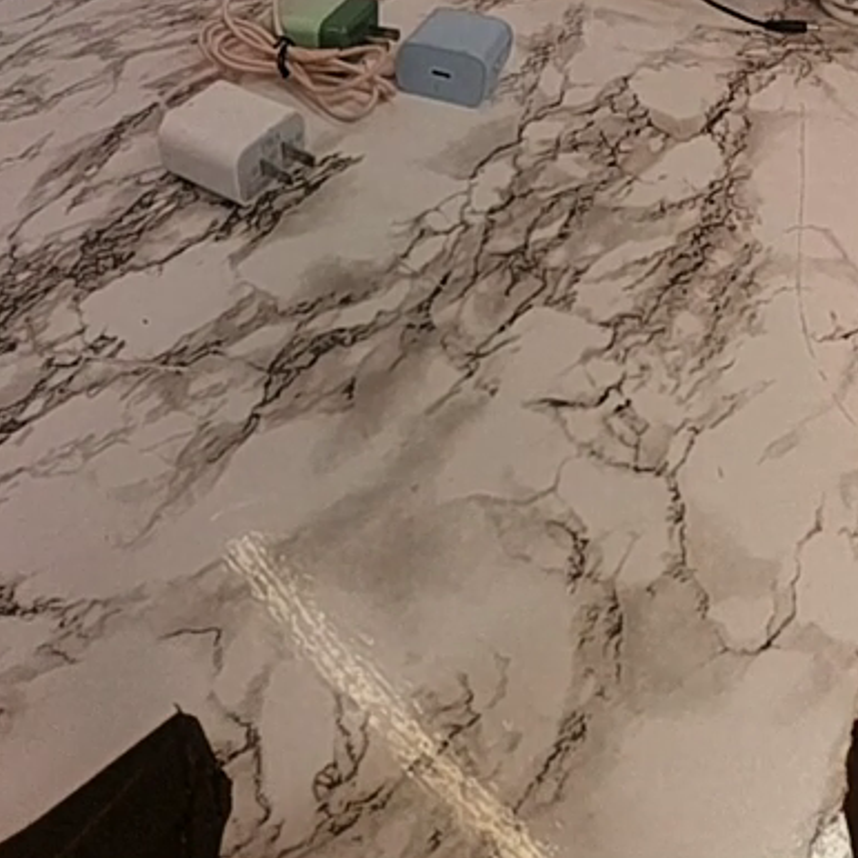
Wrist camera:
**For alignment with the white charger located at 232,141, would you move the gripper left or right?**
Left.

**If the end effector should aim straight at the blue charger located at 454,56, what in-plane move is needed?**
Left: 3.2 cm; up: 8.4 cm.

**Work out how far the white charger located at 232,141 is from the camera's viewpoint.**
24.9 cm.

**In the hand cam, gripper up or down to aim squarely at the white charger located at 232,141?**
Up.

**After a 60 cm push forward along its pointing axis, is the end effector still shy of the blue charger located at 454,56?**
Nope.

